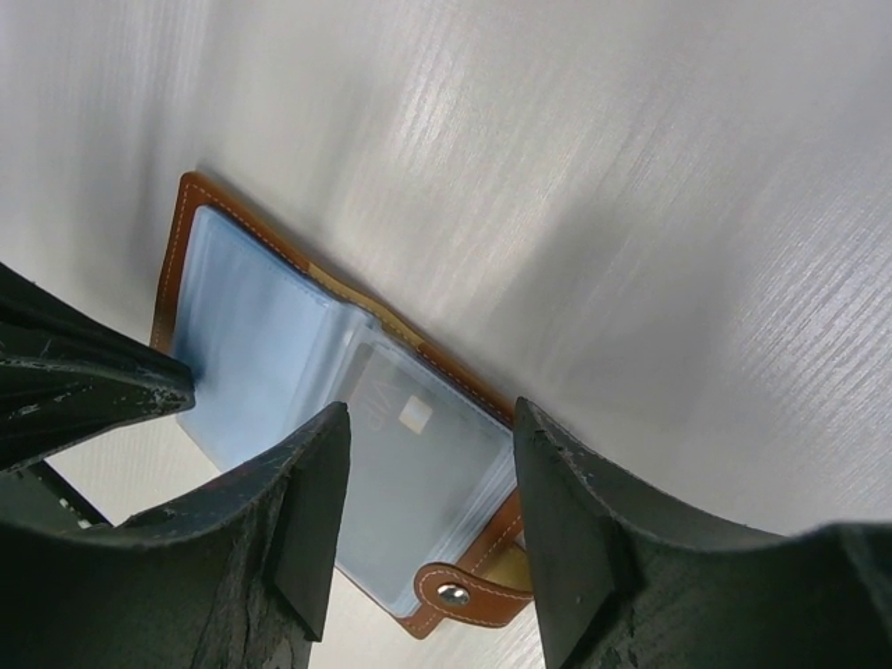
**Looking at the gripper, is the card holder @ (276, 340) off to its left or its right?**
I'm going with left.

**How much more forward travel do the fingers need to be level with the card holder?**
37mm more.

